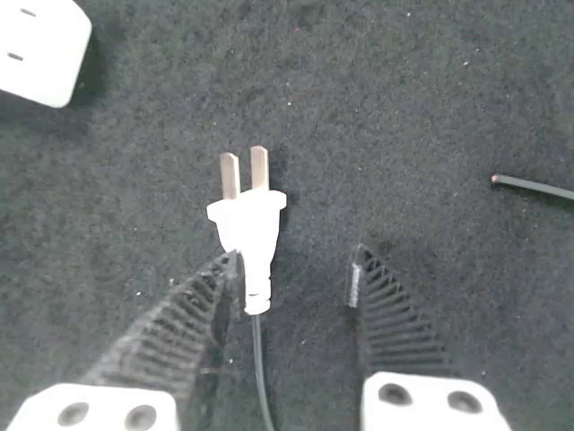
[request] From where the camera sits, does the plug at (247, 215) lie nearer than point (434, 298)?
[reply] yes
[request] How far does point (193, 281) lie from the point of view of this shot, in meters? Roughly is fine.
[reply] 0.11 meters
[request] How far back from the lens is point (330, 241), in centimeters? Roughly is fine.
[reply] 13 centimeters
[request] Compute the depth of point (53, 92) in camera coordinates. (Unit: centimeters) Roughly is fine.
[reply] 11 centimeters
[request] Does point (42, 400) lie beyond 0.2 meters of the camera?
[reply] no
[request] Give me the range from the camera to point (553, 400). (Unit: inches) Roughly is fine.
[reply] 6 inches
